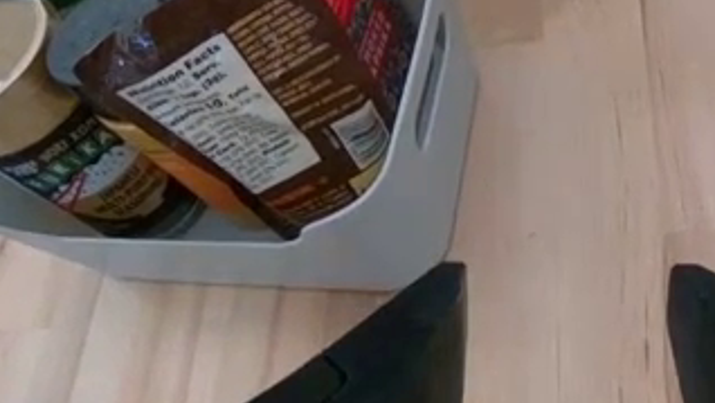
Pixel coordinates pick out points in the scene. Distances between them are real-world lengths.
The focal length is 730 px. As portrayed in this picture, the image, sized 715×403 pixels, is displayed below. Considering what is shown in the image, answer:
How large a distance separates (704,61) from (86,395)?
0.993ft

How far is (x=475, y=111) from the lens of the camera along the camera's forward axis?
12.91 inches

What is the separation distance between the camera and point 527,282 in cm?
28.2

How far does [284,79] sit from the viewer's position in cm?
26.1

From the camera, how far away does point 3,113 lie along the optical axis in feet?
0.899

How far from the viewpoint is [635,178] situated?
0.282m

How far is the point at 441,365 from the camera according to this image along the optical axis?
0.284 ft

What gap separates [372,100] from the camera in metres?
0.273

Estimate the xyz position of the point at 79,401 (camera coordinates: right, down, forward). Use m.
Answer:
(-0.115, 0.085, 0.342)

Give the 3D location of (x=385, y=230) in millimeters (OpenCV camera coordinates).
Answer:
(11, 10, 256)

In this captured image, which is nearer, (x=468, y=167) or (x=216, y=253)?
(x=216, y=253)

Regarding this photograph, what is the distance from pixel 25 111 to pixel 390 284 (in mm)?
143

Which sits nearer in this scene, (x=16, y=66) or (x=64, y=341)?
(x=16, y=66)

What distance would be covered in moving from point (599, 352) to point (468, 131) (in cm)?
11.5

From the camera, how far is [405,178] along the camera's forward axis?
250mm

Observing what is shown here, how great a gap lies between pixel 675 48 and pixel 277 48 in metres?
0.173

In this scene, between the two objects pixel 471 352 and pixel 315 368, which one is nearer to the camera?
pixel 315 368

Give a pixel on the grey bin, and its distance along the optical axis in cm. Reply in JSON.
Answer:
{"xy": [342, 224], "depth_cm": 23.7}
